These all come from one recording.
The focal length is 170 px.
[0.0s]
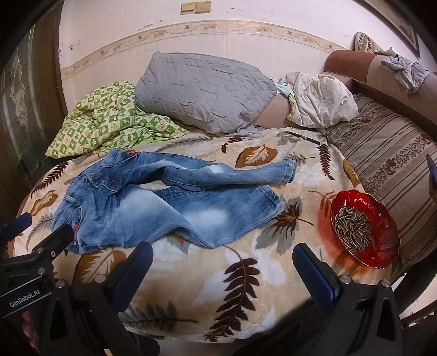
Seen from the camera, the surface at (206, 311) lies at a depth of 20.1 cm.
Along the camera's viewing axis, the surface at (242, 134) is 59.7 cm out.
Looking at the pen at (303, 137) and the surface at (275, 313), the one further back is the pen at (303, 137).
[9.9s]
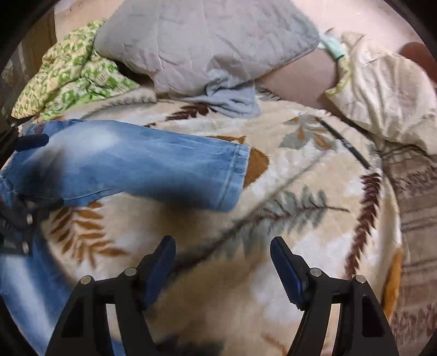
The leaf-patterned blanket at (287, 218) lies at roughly 17.5 cm from the camera.
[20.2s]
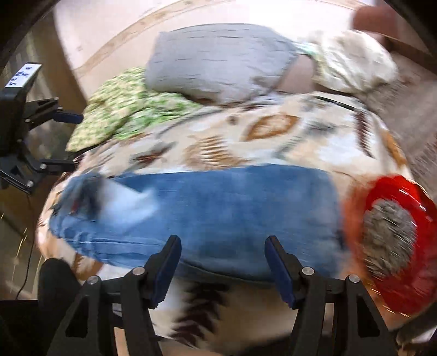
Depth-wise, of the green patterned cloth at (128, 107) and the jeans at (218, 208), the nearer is the jeans.
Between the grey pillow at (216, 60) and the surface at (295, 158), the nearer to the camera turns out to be the surface at (295, 158).
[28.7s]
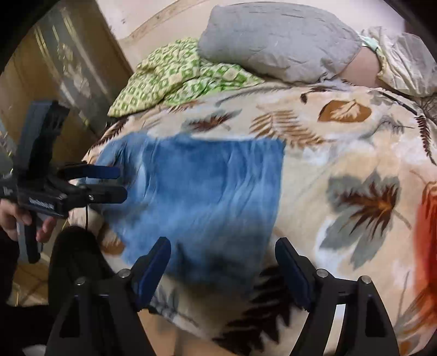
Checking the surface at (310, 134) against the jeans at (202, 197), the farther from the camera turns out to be the surface at (310, 134).
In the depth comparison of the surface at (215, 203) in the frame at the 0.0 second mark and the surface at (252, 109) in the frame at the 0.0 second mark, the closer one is the surface at (215, 203) in the frame at the 0.0 second mark.
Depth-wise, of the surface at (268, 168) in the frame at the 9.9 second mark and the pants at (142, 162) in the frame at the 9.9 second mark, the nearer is the pants at (142, 162) in the frame at the 9.9 second mark.
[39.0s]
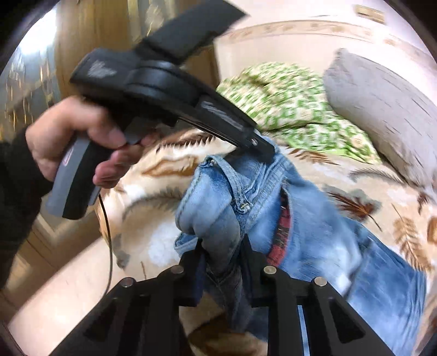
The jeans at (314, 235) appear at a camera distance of 16.8 cm.
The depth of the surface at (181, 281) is 6.9 cm.
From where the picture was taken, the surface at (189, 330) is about 15.0 cm away.
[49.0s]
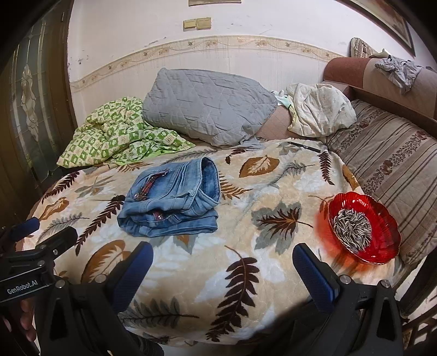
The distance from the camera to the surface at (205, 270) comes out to 25.9 cm.
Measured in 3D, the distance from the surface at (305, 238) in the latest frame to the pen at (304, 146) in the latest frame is 48.9 cm.
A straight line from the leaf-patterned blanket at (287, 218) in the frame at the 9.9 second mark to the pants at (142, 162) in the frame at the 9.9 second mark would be 16.3 cm long.
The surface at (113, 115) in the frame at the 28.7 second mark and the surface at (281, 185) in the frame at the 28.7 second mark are 79.9 cm apart.
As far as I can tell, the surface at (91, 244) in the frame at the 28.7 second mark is 24.1 cm from the camera.
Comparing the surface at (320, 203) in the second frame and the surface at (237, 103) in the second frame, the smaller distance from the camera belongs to the surface at (320, 203) in the second frame.
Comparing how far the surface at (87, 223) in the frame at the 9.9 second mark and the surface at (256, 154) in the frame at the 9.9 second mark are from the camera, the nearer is the surface at (87, 223) in the frame at the 9.9 second mark.
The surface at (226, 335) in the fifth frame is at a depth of 14.0 cm.
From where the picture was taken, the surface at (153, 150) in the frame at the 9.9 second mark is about 15.8 cm away.
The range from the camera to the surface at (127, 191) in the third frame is 27.9 cm.
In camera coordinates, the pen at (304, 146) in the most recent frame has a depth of 64.0 cm.
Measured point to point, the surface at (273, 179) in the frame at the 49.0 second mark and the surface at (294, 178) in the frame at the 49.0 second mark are 6.9 cm apart.
